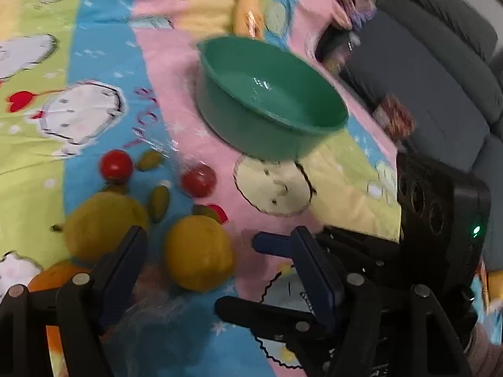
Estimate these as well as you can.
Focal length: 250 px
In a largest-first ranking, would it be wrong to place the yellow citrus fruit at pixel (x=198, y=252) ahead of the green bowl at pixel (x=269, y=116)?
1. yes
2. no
1
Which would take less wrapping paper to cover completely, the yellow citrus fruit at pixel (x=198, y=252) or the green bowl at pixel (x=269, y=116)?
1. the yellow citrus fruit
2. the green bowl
1
